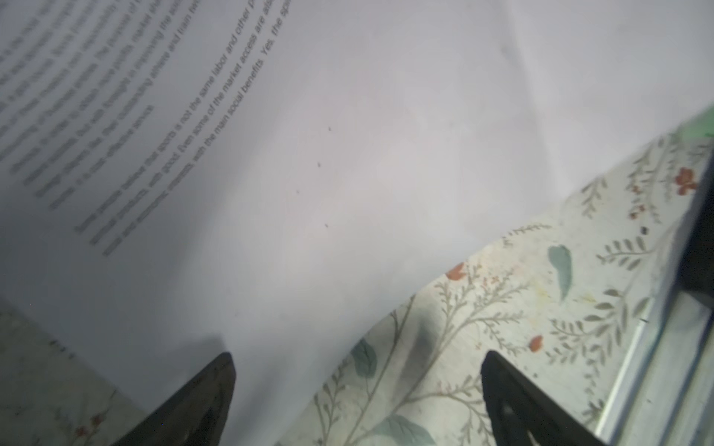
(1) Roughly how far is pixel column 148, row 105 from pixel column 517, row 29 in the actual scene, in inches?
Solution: 7 inches
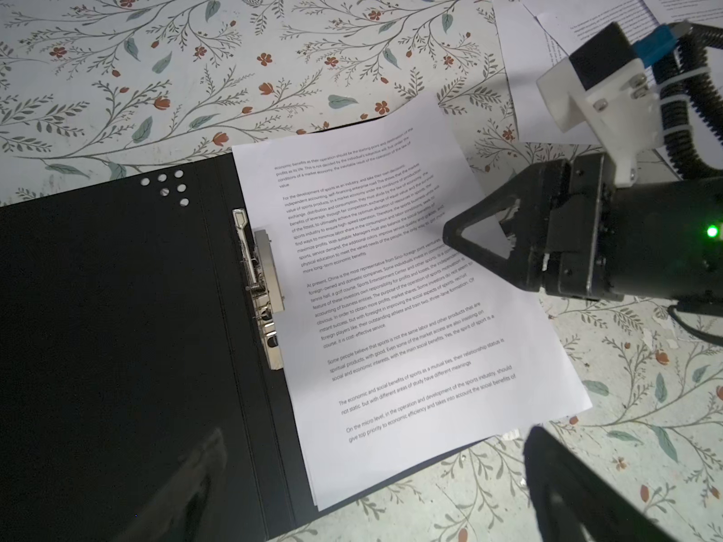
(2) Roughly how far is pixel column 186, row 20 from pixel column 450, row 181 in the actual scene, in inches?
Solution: 14 inches
